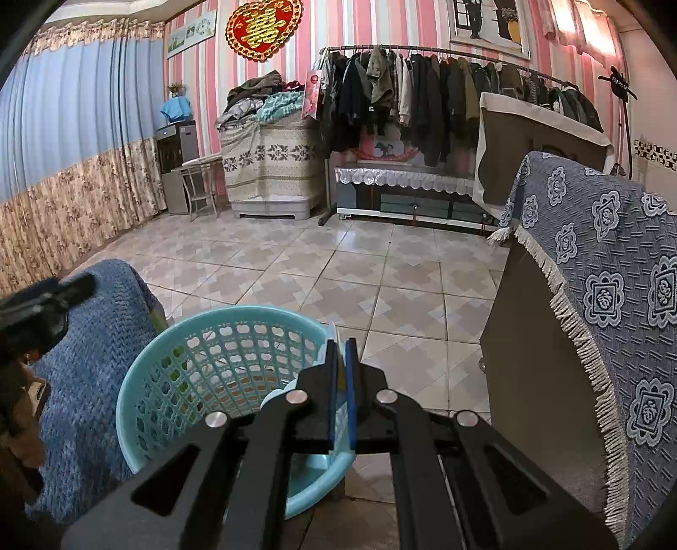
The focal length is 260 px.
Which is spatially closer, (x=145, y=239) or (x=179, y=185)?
(x=145, y=239)

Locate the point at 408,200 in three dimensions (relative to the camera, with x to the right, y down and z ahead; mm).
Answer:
(496, -555, 1781)

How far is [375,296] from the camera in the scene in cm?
116.1

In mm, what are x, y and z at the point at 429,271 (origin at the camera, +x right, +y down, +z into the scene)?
(475, -34, 1323)

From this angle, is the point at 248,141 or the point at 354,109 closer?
the point at 354,109

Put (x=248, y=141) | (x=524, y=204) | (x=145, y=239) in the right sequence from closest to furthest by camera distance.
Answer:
(x=524, y=204), (x=248, y=141), (x=145, y=239)

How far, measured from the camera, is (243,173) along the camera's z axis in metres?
1.868

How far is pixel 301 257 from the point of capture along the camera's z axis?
1484 mm

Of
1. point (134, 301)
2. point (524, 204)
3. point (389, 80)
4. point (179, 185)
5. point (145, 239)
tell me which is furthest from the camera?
point (179, 185)

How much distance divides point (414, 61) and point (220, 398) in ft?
6.316

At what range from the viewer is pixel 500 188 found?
4.266ft

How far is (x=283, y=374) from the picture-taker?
0.344 meters

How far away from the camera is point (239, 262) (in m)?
1.456

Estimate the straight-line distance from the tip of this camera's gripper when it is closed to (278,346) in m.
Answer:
0.219

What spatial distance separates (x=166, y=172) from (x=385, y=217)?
2397 mm

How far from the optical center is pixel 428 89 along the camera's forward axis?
1.229 metres

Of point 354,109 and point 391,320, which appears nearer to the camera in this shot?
point 391,320

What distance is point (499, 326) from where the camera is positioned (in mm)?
641

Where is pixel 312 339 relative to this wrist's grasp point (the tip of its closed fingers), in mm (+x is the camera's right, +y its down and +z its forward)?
(-31, 32, 155)

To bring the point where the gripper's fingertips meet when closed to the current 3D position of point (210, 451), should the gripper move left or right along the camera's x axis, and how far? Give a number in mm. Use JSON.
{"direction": "left", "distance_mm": 34}

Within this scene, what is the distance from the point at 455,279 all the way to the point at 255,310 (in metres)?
1.185

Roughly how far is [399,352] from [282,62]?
2.449 meters

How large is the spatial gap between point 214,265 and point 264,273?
376 mm

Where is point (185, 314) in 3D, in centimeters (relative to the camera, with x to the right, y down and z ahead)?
(-71.7, 17.1, 105.3)

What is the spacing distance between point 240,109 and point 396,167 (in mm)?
1273

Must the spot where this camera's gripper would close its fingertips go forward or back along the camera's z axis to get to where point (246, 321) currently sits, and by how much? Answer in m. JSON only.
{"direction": "forward", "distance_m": 0.178}

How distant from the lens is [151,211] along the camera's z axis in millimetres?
2381
